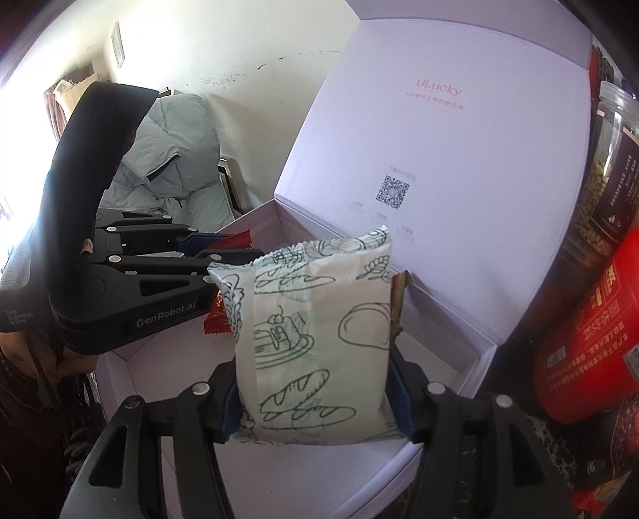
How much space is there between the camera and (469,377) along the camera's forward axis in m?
0.12

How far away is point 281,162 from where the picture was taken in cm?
54.4

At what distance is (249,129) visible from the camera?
0.54m

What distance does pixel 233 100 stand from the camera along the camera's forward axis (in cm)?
49.0

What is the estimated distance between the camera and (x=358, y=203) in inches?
6.61

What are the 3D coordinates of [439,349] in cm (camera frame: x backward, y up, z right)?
(-16.2, -5.5, 9.1)

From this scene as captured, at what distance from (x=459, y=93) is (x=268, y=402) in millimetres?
202

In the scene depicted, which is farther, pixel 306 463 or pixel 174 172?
pixel 174 172

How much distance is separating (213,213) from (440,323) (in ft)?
2.31

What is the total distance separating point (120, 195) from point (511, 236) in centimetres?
74.9

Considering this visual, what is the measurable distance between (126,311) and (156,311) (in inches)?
0.58

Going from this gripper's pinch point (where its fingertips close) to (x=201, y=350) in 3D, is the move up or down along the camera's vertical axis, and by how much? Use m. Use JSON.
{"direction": "down", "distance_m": 0.028}

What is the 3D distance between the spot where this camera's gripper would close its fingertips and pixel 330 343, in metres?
0.05

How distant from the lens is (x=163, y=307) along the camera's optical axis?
3.49 inches

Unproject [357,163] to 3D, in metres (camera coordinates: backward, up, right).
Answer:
(-0.165, 0.083, 0.030)

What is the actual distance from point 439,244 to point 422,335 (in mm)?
74

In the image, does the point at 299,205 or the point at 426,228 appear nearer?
the point at 426,228

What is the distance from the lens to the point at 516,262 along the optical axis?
4.13 inches

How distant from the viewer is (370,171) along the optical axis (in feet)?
0.52

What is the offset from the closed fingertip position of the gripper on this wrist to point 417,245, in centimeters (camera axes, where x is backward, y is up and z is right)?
(-1.5, 5.6, 6.2)

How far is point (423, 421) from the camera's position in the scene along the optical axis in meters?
0.06

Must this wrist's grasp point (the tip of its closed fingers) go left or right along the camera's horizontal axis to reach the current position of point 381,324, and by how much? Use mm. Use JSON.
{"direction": "right", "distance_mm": 22}

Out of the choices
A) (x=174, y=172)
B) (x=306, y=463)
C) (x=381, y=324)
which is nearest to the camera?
(x=381, y=324)

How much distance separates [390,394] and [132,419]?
0.298ft

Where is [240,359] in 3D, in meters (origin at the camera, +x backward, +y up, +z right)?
(-0.076, -0.027, -0.025)

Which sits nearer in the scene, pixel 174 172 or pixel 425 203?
pixel 425 203

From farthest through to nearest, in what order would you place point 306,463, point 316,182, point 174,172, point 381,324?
point 174,172
point 316,182
point 306,463
point 381,324
